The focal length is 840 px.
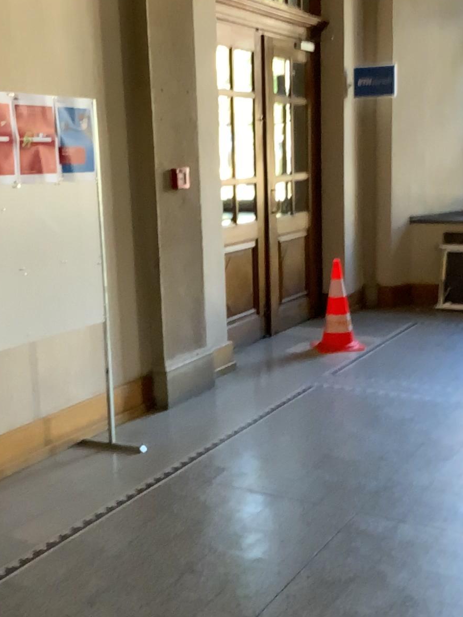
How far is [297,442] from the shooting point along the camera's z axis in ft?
15.5

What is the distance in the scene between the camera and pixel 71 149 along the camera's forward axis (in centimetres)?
435

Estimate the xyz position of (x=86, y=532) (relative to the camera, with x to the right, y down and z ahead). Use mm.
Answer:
(-636, 985, 3689)

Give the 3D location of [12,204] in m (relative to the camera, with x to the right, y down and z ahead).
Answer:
(-1.04, -0.50, 3.98)

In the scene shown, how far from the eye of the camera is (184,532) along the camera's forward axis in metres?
3.67

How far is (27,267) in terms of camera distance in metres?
4.11

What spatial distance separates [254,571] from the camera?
3.30 m

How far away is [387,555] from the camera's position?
3385 mm

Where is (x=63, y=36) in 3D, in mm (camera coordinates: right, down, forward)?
(-933, -1508, 4622)

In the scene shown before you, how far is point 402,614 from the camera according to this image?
295 centimetres

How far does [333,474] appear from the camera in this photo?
14.0ft

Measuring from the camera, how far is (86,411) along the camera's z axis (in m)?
4.98
